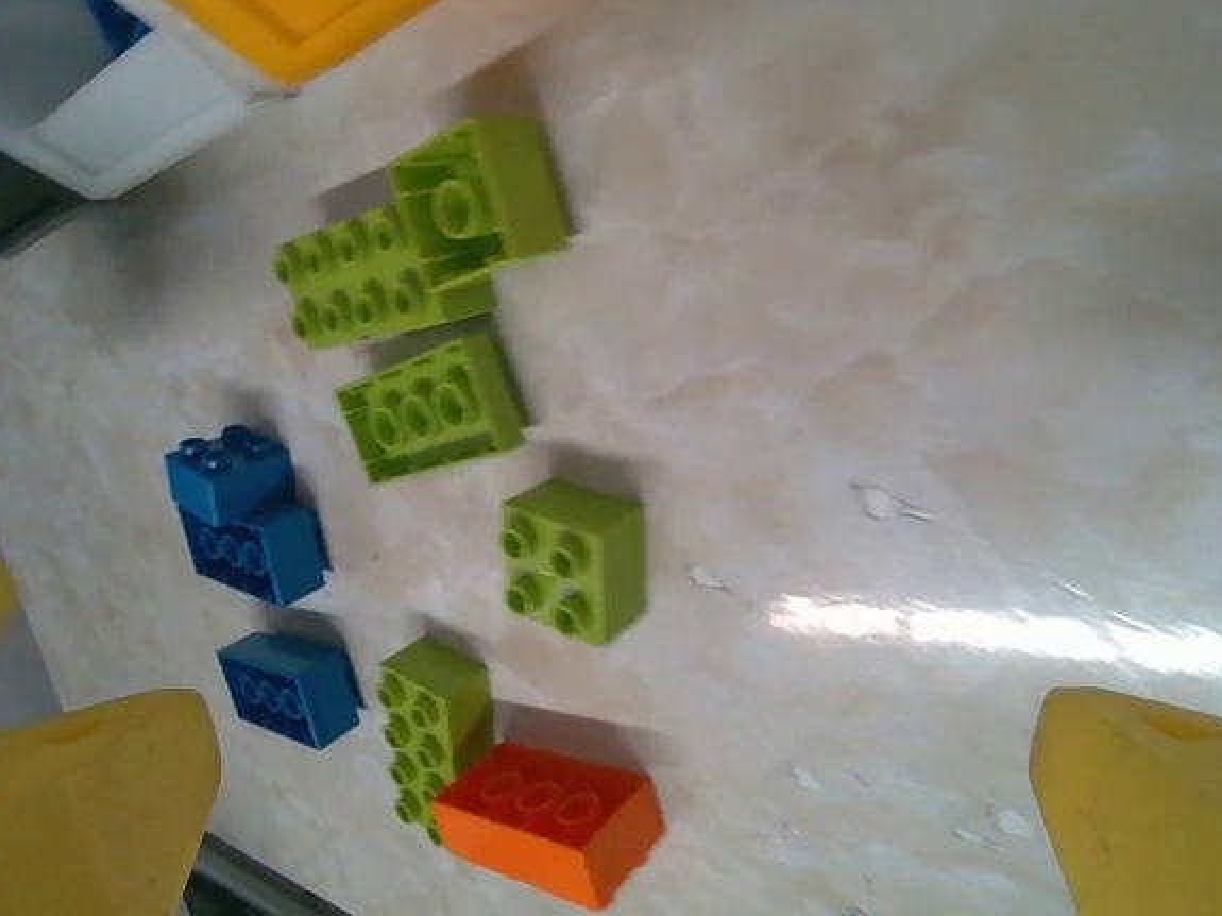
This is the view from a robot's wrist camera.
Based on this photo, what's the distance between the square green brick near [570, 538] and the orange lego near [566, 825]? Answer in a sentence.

As the crow flies, the square green brick near [570, 538] to the orange lego near [566, 825] is 8.8 cm.

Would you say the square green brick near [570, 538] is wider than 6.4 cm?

No

